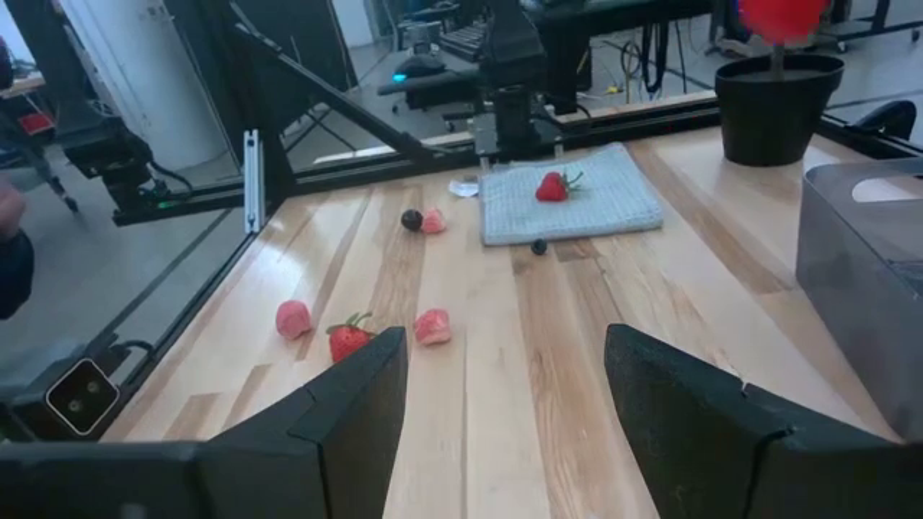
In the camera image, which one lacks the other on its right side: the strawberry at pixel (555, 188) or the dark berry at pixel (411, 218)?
The strawberry.
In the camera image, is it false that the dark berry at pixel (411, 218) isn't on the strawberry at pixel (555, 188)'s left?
Yes.
